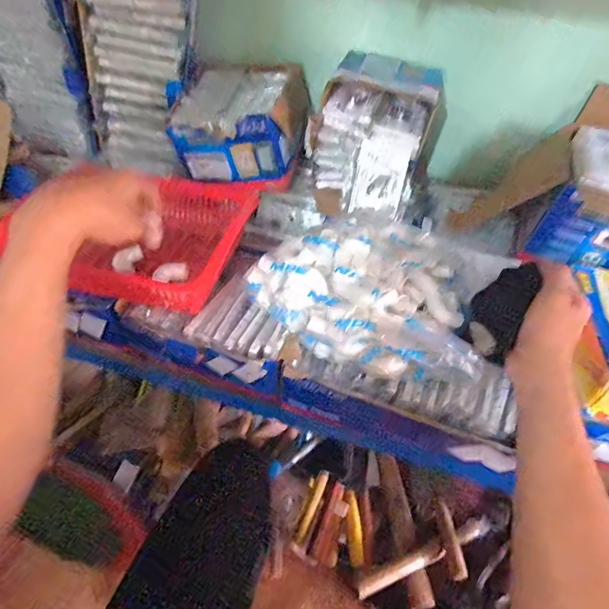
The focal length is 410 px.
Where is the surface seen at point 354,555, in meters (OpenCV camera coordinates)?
(0.100, 0.502, 0.823)

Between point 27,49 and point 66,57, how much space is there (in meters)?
0.06

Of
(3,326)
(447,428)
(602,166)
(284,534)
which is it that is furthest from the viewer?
(284,534)

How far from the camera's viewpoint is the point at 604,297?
1.535 ft

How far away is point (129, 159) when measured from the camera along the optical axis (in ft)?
2.47

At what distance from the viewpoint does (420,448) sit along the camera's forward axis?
93.3 centimetres

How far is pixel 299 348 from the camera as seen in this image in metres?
0.47

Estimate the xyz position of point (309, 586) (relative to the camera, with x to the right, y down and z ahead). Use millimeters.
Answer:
(11, 651, 950)

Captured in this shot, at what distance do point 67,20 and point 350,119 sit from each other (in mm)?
424

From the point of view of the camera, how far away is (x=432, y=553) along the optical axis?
2.660 feet

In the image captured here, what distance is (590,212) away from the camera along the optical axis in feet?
1.63

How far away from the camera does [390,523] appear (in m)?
0.90

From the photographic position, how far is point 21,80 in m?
0.66

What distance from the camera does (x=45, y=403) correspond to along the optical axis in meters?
0.39

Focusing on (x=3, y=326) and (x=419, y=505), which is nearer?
(x=3, y=326)

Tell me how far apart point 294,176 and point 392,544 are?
0.79 metres

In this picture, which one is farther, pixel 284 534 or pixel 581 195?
pixel 284 534

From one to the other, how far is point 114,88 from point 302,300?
499 millimetres

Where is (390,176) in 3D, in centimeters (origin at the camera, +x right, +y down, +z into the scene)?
(12.5, -18.5, 59.7)

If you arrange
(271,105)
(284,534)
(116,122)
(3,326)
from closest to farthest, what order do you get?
(3,326) < (271,105) < (116,122) < (284,534)

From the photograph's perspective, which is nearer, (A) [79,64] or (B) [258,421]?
(A) [79,64]

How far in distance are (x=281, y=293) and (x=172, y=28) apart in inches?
16.80

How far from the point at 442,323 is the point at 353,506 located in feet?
1.88
